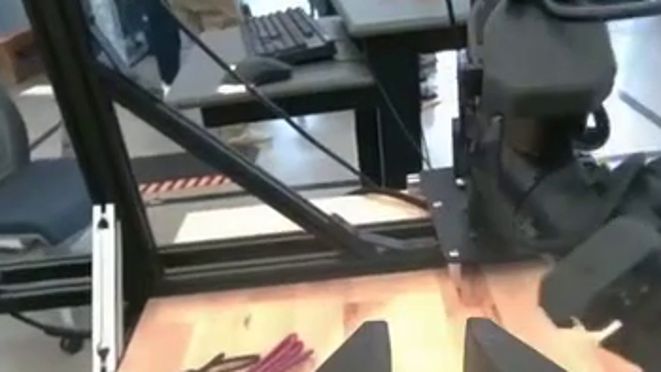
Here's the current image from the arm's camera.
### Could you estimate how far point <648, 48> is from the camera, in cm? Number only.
435.5

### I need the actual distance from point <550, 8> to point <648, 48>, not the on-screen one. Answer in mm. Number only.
4684

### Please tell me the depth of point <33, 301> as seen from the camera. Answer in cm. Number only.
65.2

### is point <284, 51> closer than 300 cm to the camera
yes

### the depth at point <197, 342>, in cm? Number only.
56.0

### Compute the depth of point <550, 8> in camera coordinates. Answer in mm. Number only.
309

